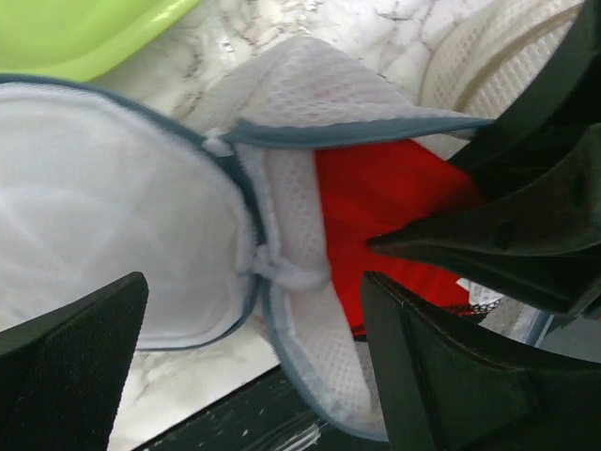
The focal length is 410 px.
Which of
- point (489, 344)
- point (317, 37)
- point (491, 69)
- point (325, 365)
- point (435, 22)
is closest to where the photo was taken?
point (489, 344)

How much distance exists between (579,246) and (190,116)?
0.648 ft

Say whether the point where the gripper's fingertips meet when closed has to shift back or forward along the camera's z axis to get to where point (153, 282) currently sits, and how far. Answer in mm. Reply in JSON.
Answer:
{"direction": "forward", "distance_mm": 23}

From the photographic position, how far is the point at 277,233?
0.496ft

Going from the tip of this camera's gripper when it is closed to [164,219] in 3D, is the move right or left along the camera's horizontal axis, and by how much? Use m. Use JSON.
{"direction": "left", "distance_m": 0.035}

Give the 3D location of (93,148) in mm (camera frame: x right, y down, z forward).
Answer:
(-72, -26, 136)

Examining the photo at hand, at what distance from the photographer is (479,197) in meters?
0.143

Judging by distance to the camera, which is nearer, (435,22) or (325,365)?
(325,365)

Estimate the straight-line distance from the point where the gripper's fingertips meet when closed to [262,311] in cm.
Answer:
4.3

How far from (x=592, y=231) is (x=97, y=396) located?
120mm

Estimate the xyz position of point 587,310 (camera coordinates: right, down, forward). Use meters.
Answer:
(0.095, 0.028, 0.141)

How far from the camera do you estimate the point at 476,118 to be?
13.7 centimetres

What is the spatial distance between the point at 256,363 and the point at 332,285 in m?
0.127

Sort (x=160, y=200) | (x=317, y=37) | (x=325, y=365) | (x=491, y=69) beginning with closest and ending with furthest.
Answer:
(x=160, y=200), (x=325, y=365), (x=491, y=69), (x=317, y=37)

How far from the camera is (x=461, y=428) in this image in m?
0.075

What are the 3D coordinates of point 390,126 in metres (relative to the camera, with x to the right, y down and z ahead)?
(0.027, -0.030, 0.124)

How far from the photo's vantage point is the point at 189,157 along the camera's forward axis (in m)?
0.140

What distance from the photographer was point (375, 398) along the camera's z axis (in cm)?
19.3

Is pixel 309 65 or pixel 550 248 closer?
pixel 550 248

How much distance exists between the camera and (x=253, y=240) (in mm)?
161

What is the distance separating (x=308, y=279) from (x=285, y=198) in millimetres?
35

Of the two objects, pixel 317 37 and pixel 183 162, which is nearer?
pixel 183 162

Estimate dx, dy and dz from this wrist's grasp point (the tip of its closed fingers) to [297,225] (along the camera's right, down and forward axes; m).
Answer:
(0.016, -0.020, 0.001)

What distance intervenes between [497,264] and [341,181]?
0.062 meters

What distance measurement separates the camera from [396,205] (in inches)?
5.86

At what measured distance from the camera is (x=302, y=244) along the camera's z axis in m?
0.153

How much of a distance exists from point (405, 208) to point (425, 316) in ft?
0.192
